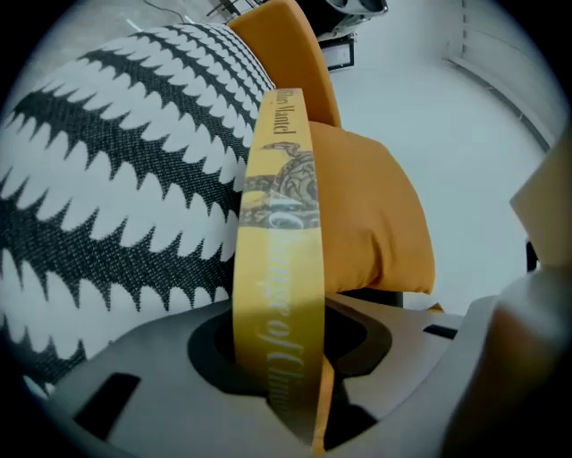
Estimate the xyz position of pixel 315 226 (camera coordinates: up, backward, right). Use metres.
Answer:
(0.001, -0.079, 0.017)

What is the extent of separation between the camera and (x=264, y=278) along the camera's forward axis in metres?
0.070

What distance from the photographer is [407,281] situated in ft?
0.649

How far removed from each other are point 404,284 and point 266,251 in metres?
0.288

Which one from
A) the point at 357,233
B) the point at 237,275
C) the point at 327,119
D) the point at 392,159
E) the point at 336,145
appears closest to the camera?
the point at 237,275

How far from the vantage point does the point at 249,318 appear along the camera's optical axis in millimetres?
63

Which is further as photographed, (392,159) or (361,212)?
(392,159)

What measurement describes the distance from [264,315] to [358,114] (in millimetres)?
1038

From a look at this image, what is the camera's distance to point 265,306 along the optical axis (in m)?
0.065

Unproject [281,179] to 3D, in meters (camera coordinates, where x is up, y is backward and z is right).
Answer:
(0.033, -0.089, -0.004)

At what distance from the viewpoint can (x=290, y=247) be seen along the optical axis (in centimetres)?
7.6

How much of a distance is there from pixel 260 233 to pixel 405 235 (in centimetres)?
25.3

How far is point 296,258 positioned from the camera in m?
0.074

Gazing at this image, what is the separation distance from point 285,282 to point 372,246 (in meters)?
0.161

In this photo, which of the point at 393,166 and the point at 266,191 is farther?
the point at 393,166

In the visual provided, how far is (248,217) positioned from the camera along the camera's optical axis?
79 millimetres

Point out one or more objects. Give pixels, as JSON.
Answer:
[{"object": "seat", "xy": [107, 178]}]

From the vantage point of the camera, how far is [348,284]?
7.20 inches
